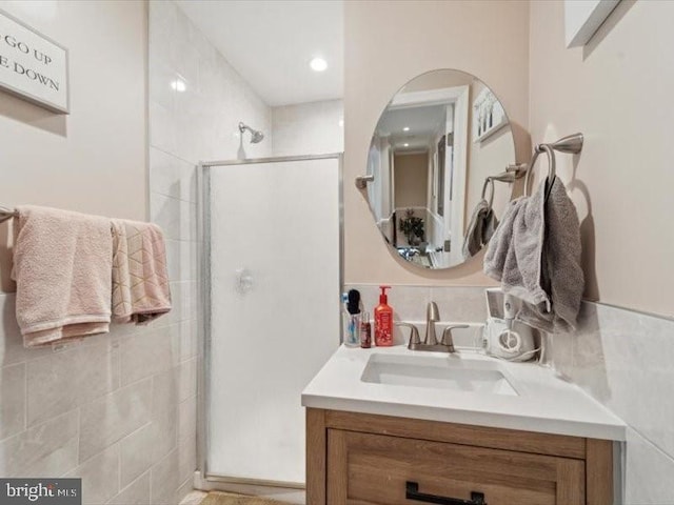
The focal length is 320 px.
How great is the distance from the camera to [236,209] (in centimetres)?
158

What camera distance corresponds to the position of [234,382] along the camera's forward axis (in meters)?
1.57

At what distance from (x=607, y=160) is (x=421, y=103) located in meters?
0.74

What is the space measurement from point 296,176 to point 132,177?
0.65 metres

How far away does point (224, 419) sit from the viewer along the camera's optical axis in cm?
159

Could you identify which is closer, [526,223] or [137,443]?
[526,223]

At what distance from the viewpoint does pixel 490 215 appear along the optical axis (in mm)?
1236

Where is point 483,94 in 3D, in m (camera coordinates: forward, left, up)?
(1.25, -0.56, 0.61)

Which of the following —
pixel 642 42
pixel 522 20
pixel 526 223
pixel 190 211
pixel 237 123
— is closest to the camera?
pixel 642 42

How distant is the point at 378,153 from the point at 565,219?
2.46ft

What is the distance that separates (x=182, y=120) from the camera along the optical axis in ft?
5.02

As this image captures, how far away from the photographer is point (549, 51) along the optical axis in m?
1.05

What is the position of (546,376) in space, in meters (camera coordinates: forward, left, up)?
(0.94, -0.60, -0.36)

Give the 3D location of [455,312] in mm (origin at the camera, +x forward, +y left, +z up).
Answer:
(1254, -457, -234)

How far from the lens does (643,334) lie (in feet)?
1.92

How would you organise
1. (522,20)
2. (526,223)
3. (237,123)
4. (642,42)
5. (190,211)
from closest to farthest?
1. (642,42)
2. (526,223)
3. (522,20)
4. (190,211)
5. (237,123)

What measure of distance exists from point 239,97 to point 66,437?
1.89 metres

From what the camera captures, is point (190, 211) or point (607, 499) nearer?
point (607, 499)

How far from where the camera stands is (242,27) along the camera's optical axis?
1.66 m

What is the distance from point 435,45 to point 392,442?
4.60 feet

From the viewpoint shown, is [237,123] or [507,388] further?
[237,123]

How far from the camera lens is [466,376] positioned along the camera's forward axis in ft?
3.51

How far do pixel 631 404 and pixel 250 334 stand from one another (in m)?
1.35
